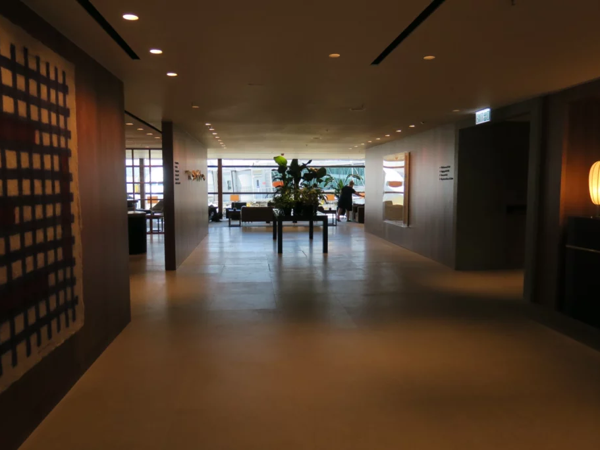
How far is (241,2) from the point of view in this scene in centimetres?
298

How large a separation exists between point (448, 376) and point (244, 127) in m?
6.65

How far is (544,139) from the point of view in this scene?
6106 millimetres

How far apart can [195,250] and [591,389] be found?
8667 mm

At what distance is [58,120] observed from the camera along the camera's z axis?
345cm

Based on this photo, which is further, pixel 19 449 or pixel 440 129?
pixel 440 129

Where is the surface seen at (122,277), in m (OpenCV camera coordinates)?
(-1.96, 0.58, 5.03)

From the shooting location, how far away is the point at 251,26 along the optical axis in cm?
342

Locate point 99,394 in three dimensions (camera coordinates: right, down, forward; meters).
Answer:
(-1.56, 1.32, 3.56)

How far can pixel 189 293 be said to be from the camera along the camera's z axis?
6.66 m

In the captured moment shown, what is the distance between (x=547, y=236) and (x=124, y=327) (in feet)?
17.7

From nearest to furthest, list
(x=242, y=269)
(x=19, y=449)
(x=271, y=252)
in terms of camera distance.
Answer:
(x=19, y=449) < (x=242, y=269) < (x=271, y=252)

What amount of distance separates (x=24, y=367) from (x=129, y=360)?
141 cm

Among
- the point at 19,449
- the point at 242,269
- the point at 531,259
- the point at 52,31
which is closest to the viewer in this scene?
the point at 19,449

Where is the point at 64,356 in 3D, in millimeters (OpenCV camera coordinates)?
(-1813, 1015, 3511)

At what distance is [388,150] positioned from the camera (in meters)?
12.7

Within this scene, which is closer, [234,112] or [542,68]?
[542,68]

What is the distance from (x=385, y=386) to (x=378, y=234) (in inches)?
396

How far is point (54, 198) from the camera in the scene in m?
3.35

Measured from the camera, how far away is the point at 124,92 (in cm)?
583

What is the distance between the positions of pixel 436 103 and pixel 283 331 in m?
3.96

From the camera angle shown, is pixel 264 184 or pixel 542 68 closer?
pixel 542 68

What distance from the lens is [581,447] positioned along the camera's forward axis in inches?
115
